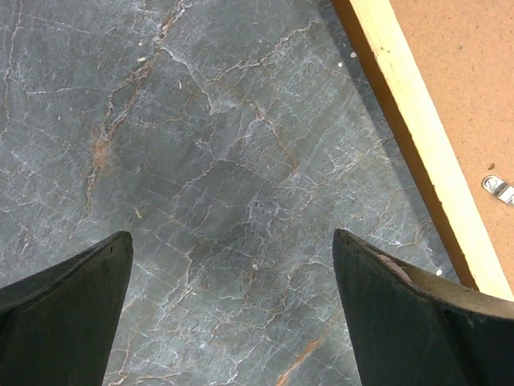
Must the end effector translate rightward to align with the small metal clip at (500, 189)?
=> Yes
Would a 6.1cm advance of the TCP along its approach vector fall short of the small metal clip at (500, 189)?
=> No
